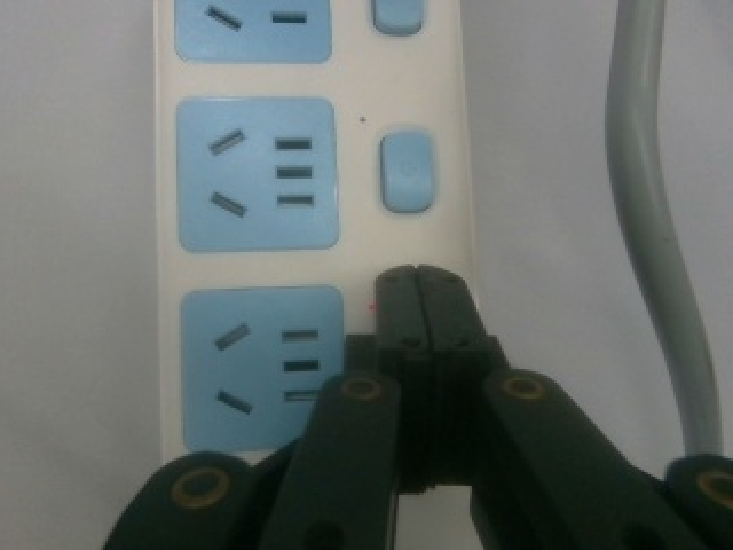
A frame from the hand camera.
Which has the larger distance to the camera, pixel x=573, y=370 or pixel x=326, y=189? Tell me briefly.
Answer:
Pixel x=573, y=370 sits farther back.
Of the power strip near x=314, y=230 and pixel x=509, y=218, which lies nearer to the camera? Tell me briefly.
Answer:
Closer: the power strip near x=314, y=230
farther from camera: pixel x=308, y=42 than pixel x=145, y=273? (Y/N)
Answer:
N
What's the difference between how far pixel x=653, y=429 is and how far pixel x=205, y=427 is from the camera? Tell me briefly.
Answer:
43 millimetres behind.
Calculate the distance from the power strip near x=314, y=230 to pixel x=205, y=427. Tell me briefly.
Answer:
Just about 47 millimetres.
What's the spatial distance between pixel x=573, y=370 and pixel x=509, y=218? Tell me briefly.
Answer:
I get 48 millimetres.
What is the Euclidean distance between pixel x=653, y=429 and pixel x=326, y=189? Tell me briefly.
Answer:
It's about 121 millimetres.
